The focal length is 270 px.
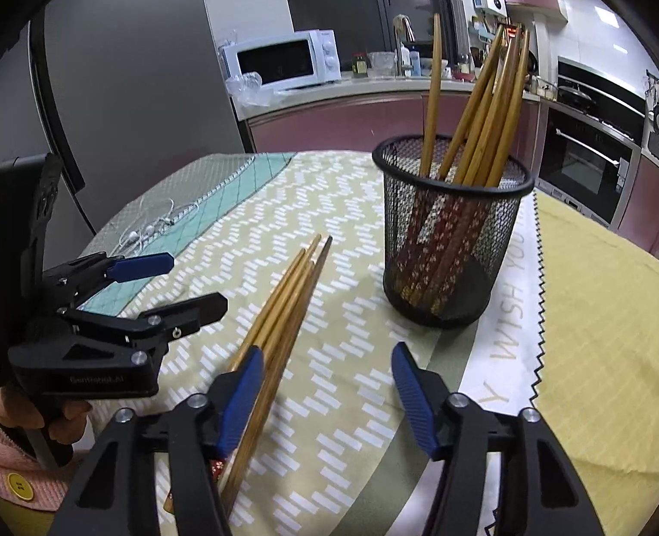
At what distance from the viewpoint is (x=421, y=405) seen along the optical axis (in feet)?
0.253

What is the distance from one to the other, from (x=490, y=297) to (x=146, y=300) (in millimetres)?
309

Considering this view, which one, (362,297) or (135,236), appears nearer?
(362,297)

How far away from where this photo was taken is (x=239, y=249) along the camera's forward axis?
0.254 m

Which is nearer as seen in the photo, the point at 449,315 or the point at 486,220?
the point at 486,220

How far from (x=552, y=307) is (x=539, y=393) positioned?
7.5cm

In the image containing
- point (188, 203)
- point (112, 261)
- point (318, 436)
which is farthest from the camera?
point (188, 203)

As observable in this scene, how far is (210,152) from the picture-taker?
63.6 centimetres

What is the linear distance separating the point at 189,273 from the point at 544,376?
1.015 ft

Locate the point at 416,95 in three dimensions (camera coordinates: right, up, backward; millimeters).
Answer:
(361, 725, -891)

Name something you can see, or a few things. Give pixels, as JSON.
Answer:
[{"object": "yellow mat", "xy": [600, 314]}]

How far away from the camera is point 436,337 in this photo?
6.03 inches

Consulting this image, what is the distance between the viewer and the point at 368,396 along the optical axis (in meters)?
0.133

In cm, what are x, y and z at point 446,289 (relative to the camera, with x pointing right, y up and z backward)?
(6.6, -1.1, -13.9)

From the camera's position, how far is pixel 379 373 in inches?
5.62

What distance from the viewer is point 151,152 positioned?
1.784 feet

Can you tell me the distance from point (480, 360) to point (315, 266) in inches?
5.65

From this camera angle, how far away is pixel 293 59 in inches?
31.07
